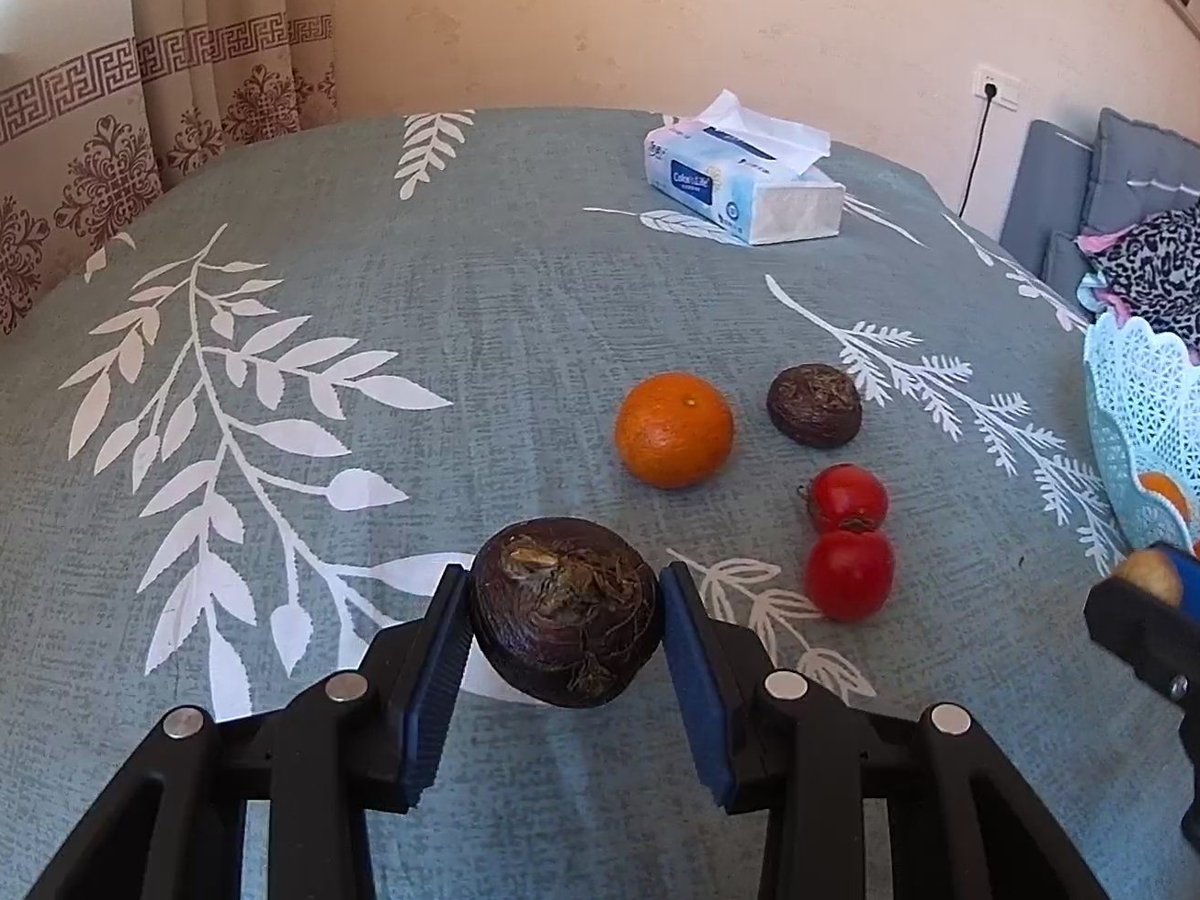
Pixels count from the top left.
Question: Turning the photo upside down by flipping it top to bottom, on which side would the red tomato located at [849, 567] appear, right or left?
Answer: right

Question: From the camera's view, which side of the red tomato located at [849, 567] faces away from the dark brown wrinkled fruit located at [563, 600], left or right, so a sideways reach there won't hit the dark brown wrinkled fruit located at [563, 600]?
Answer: right

